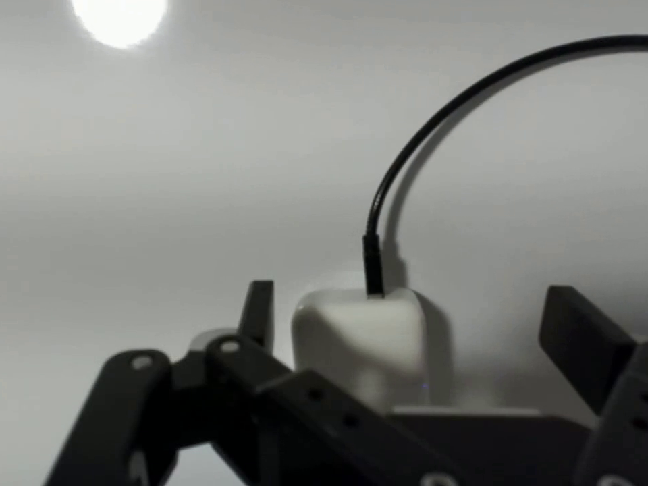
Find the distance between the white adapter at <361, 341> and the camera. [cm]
about 16.7 cm
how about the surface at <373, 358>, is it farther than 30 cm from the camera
no
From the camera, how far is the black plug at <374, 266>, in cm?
about 17.1 cm
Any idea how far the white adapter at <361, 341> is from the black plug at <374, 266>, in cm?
about 2.6 cm
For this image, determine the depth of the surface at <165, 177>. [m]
about 0.189 m
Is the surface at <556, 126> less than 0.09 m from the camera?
no
